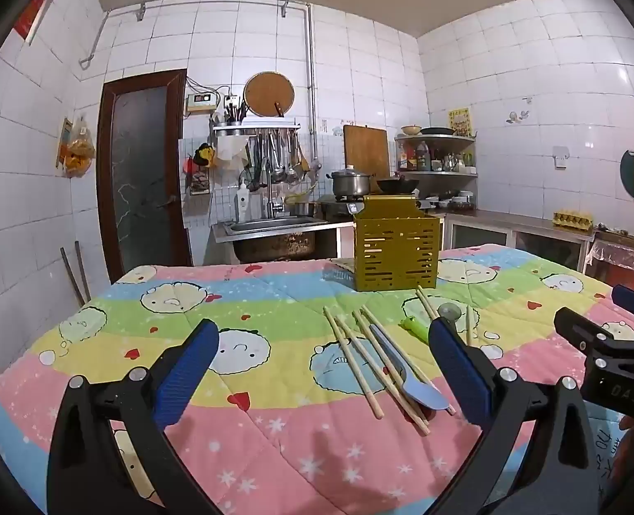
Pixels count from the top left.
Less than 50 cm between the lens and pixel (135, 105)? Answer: no
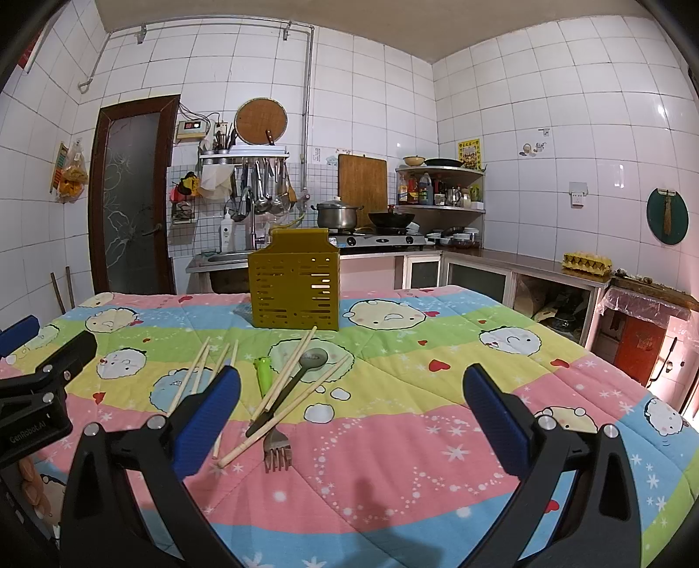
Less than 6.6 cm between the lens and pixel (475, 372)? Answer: no
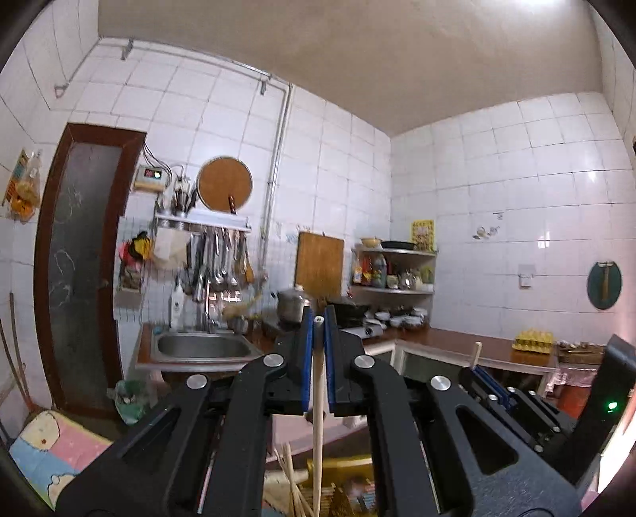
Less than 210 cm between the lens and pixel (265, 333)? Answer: yes
